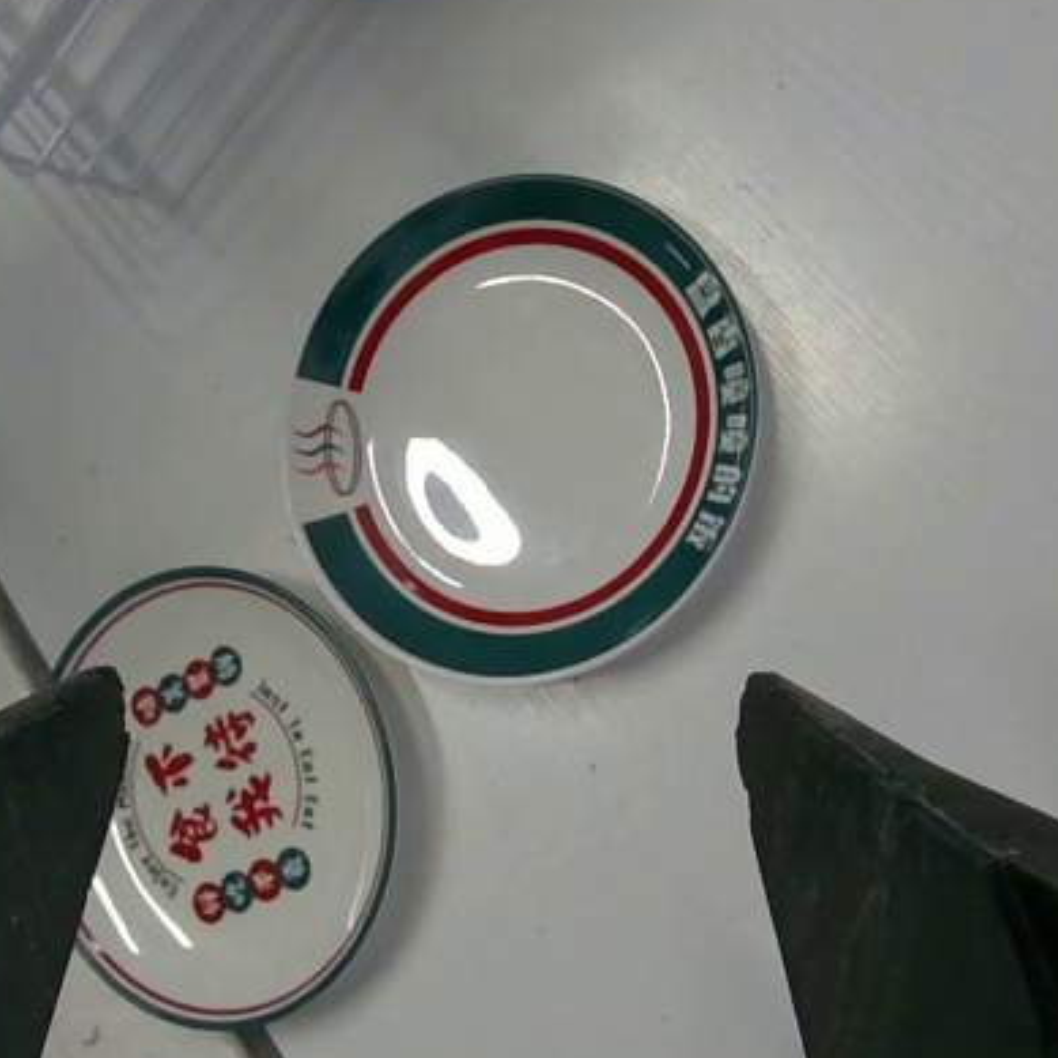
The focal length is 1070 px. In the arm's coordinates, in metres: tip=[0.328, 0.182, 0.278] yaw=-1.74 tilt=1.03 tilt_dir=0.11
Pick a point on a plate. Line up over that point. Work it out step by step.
Plate: at (526, 417)
Where the gripper would land: (763, 674)
Gap right in the picture ~ -0.091 m
Gap up in the picture ~ 0.104 m
Picture right, in the arm's axes = (cos(yaw), sin(yaw)) = (cos(-1.74), sin(-1.74)) = (-0.168, -0.986)
Picture up, in the arm's axes = (-sin(yaw), cos(yaw)) = (0.986, -0.168)
Move = gap right * picture right + gap up * picture up = -0.091 * (-0.168, -0.986) + 0.104 * (0.986, -0.168) = (0.118, 0.072) m
Goal = tip + move = (0.328, 0.182) + (0.118, 0.072) = (0.446, 0.254) m
Distance to move = sqrt(0.118**2 + 0.072**2) = 0.138 m
Lined up to begin with (within 0.02 m)? 0.138 >= 0.02, so no
